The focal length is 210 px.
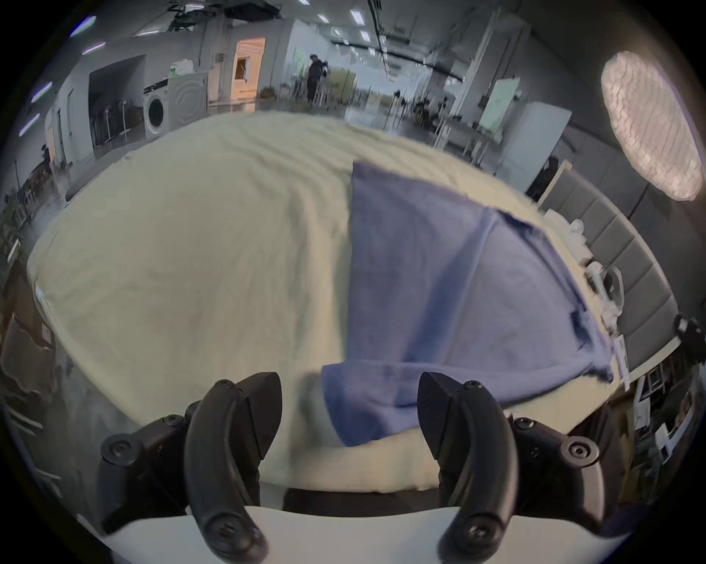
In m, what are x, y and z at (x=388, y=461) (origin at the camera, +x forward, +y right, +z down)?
(0.106, 0.024, 0.122)

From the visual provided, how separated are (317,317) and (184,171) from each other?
344 millimetres

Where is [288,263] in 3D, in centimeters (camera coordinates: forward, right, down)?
(18.3, -5.9, -1.8)

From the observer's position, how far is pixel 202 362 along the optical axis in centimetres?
11.7

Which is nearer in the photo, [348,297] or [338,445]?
[338,445]

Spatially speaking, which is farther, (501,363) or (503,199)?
(503,199)

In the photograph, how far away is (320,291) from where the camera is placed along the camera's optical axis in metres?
0.173

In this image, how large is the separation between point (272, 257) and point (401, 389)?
15.4cm

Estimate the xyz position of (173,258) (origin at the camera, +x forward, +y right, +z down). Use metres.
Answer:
(0.154, -0.177, -0.024)

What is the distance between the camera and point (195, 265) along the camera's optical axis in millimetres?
157

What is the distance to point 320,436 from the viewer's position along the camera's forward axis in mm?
111

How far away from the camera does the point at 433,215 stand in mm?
300

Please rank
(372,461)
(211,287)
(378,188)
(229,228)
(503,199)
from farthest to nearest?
1. (503,199)
2. (378,188)
3. (229,228)
4. (211,287)
5. (372,461)

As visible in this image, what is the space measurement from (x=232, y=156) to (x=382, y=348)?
392 mm

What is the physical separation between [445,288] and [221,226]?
248mm

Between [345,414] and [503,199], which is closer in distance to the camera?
[345,414]

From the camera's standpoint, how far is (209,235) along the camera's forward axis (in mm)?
180

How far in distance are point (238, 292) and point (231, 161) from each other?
278 mm

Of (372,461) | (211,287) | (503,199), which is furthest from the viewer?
(503,199)

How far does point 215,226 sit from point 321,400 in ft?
0.655

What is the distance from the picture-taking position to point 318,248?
7.94 inches

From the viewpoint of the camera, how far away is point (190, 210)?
0.195 metres

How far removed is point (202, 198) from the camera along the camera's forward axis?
0.692 feet
